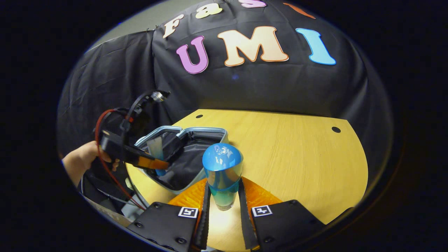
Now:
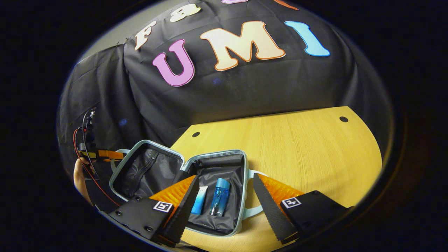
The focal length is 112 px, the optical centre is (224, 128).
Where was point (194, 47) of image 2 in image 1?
[211, 43]
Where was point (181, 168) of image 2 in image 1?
[176, 134]
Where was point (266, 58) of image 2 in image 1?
[270, 60]
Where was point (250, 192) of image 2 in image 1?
hidden
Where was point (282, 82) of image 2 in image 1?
[281, 83]
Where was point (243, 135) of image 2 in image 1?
[235, 122]
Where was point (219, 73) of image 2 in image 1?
[227, 68]
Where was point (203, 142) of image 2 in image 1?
[202, 123]
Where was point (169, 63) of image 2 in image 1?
[189, 54]
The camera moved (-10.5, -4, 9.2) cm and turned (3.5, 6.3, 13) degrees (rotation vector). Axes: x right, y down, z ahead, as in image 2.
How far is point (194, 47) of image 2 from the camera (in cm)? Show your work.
Same point in image 1: (211, 43)
Lens distortion: too large to triangulate
Depth by eye ≈ 43.2 cm
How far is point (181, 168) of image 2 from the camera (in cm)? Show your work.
Same point in image 1: (176, 134)
Lens distortion: too large to triangulate
Depth by eye ≈ 34.7 cm
